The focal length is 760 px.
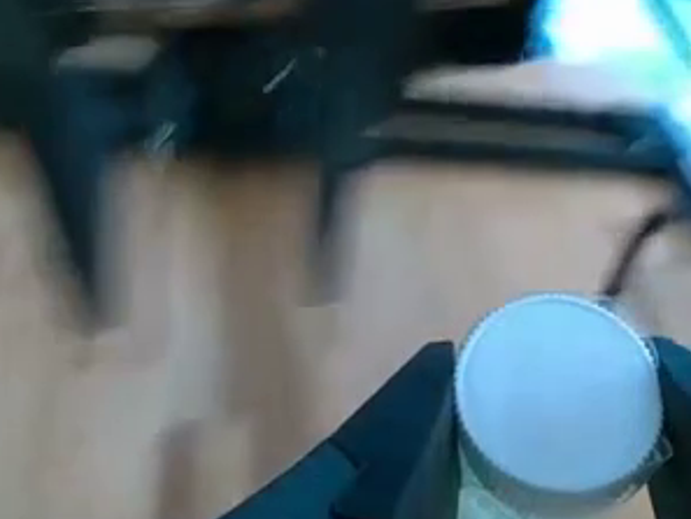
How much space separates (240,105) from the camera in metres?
0.548

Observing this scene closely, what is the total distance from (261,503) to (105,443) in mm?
360

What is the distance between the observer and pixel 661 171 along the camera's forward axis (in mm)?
629

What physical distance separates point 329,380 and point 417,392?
0.361 meters

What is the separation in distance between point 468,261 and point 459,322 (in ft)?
0.183

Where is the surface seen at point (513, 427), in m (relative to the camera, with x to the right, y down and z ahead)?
(0.020, 0.020, 0.087)

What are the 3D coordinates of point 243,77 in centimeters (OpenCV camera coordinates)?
(-6.8, -12.6, 54.2)

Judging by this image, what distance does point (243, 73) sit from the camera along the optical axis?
542 mm

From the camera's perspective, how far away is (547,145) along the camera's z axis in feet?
2.006

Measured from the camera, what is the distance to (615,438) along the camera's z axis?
85mm

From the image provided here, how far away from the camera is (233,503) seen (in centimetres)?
38.8

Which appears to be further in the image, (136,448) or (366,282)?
(366,282)

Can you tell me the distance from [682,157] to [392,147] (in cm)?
26.2

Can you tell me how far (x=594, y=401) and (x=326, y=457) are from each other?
3.5 centimetres

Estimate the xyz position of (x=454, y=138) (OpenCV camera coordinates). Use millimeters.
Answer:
(88, -97, 596)

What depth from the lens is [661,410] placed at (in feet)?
0.280

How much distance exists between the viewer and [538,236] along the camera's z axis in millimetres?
556

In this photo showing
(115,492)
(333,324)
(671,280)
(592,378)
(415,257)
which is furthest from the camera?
(415,257)

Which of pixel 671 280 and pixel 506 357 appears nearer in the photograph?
pixel 506 357

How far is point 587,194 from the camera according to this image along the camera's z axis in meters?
0.601

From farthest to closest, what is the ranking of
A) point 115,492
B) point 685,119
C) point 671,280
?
point 685,119 → point 115,492 → point 671,280

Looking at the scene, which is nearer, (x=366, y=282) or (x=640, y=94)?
(x=366, y=282)

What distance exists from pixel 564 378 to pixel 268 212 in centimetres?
44.8
